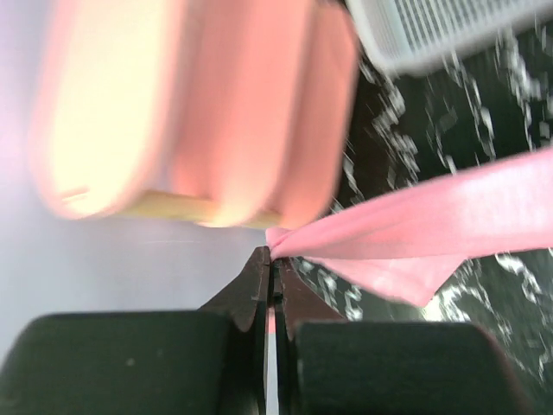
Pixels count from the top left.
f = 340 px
Point (98, 134) lies at roughly 10.5 inches from the camera.
The distance from the camera to point (400, 111) is 19.6 inches.
Of point (231, 285) and point (174, 153), nearest the camera position is point (231, 285).
Looking at point (246, 98) and point (388, 160), the one further back is point (388, 160).
Seen from the camera, point (73, 252) lies at a depth of 13.1 inches.
The real-world distance between point (174, 153) and point (400, 111) is approximately 13.2 inches.
